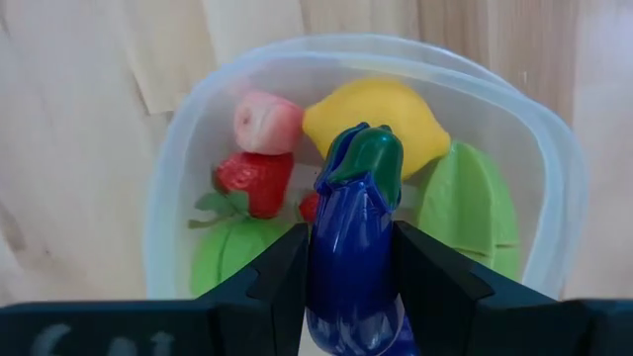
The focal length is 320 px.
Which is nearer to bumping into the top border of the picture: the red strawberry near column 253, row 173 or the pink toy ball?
The pink toy ball.
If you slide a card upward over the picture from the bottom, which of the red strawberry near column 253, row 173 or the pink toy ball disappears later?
The pink toy ball.
